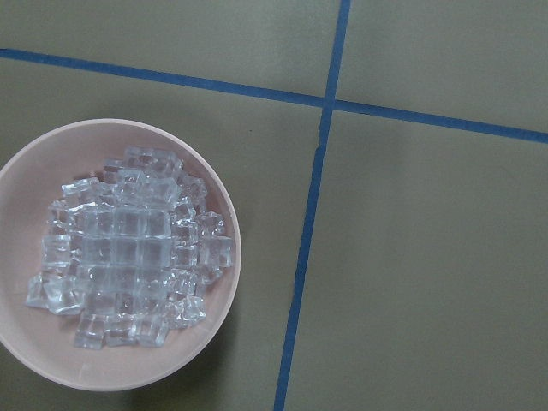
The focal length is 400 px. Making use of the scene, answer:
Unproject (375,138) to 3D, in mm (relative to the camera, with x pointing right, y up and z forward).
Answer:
(99, 65, 392)

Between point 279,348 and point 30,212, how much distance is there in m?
0.255

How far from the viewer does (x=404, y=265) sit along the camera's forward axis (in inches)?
15.26

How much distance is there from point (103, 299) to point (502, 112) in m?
0.411

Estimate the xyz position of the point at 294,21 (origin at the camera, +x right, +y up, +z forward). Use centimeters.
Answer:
(1.9, 18.3, 39.6)

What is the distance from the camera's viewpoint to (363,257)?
1.274ft

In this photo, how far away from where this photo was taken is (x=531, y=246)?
38.7 cm

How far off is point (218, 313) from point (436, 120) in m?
0.277

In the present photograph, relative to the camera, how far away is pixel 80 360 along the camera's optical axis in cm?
31.9

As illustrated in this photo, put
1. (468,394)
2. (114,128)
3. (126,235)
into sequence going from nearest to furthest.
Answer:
(114,128)
(126,235)
(468,394)

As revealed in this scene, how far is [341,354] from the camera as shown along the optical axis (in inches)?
15.16

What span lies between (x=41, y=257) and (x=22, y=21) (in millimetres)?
244

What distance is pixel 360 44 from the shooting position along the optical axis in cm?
39.5

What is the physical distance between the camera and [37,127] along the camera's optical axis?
394 mm

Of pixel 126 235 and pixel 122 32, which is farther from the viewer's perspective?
pixel 122 32

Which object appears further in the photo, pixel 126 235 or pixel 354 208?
pixel 354 208

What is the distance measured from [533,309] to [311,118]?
0.939 ft

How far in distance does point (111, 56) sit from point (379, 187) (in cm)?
29.8

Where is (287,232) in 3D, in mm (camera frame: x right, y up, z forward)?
(12, -28, 390)

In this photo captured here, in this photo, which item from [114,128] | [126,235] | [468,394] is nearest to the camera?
[114,128]

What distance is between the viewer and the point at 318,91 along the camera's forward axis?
1.292 feet

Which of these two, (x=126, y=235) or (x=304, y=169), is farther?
(x=304, y=169)

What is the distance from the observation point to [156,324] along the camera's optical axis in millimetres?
337
